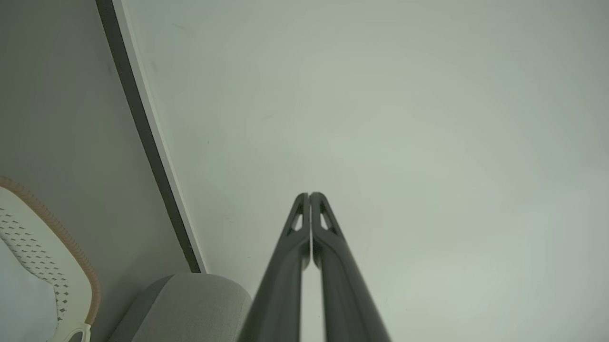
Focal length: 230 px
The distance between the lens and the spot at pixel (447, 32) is 0.476 meters.
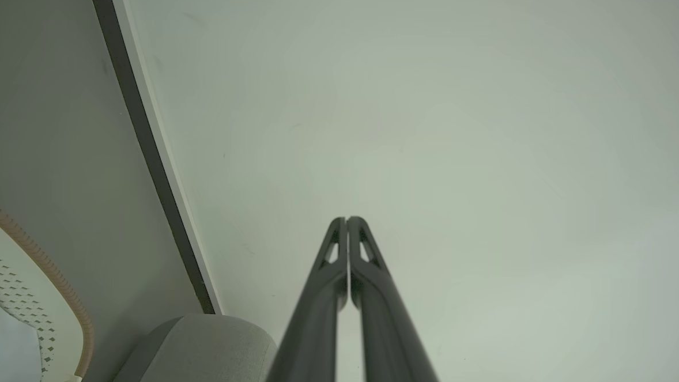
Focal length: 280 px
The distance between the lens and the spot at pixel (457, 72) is 0.524 meters.
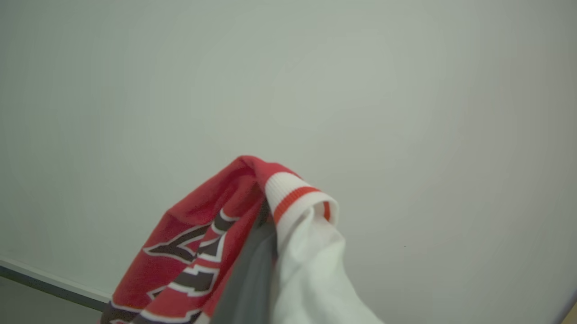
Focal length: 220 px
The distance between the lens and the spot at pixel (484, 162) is 0.617 meters.
